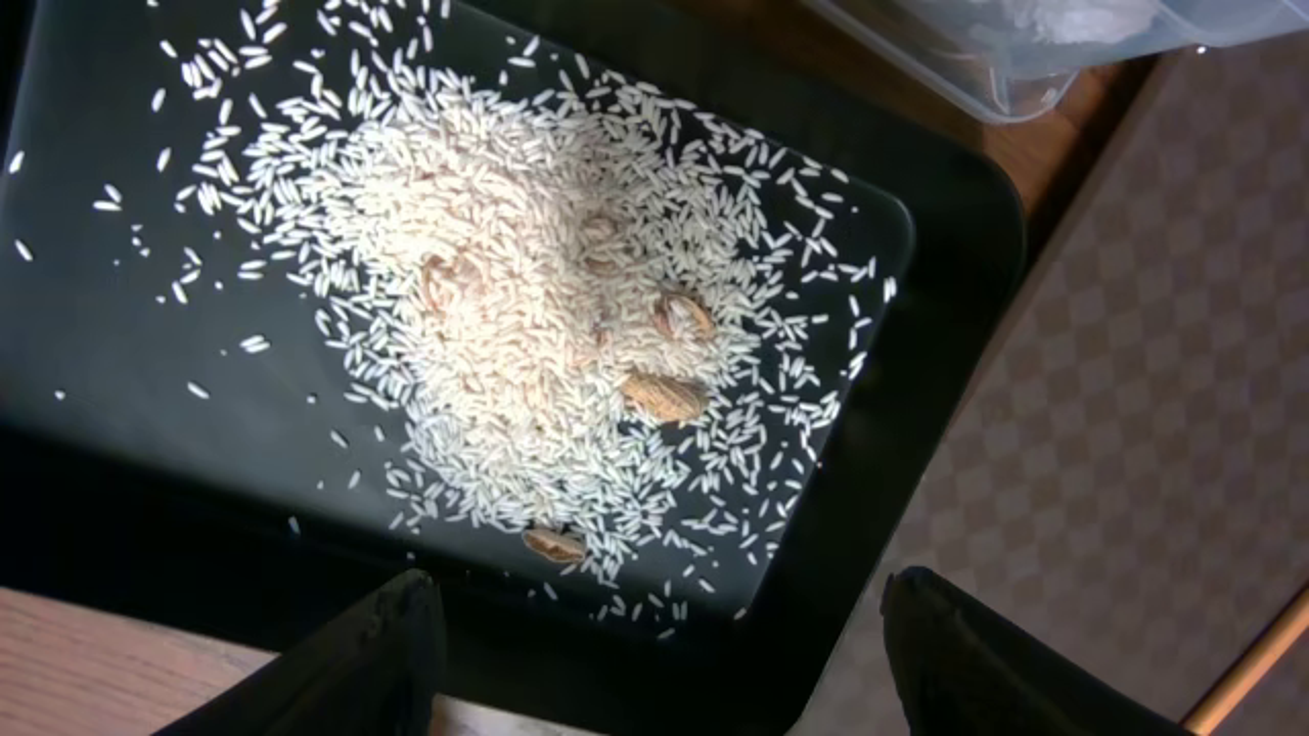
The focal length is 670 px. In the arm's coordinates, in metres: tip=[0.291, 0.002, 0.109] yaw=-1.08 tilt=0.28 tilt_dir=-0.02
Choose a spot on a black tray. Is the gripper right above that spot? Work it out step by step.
Black tray: at (156, 548)
Spot straight below the gripper: (606, 402)
Gap right in the picture ≈ -0.127 m
Gap up in the picture ≈ -0.035 m
Picture right, in the arm's axes = (cos(yaw), sin(yaw)) = (cos(-1.08), sin(-1.08)) = (0.471, -0.882)
Picture up, in the arm's axes = (-sin(yaw), cos(yaw)) = (0.882, 0.471)
Move = gap right × picture right + gap up × picture up = -0.127 × (0.471, -0.882) + (-0.035) × (0.882, 0.471) = (-0.091, 0.096) m
Goal = tip + move = (0.291, 0.002) + (-0.091, 0.096) = (0.200, 0.098) m
Length of the move = √((-0.091)² + 0.096²) = 0.132 m
Lined up (within 0.02 m)? 0.132 ≥ 0.02, so no
